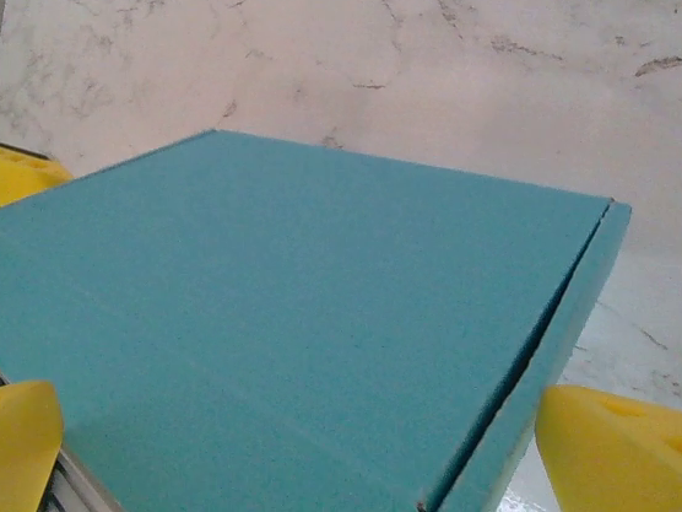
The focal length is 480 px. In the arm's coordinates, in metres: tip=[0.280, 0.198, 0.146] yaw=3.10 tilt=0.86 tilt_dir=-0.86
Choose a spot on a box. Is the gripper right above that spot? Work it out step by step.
Box: pixel (271, 303)
Spot straight below the gripper: (298, 407)
Offset right in the picture ~ -0.017 m
Offset up in the picture ~ 0.019 m
Picture right, in the arm's axes = (cos(yaw), sin(yaw)) = (cos(3.10), sin(3.10)) = (-0.999, 0.042)
Picture up, in the arm's axes = (-sin(yaw), cos(yaw)) = (-0.042, -0.999)
Move = offset right * picture right + offset up * picture up = -0.017 * (-0.999, 0.042) + 0.019 * (-0.042, -0.999) = (0.016, -0.020) m
New position = tip + move = (0.280, 0.198) + (0.016, -0.020) = (0.296, 0.178) m
Distance to move = sqrt(0.016**2 + (-0.020)**2) = 0.026 m
Lined up (within 0.02 m)? 0.026 >= 0.02, so no
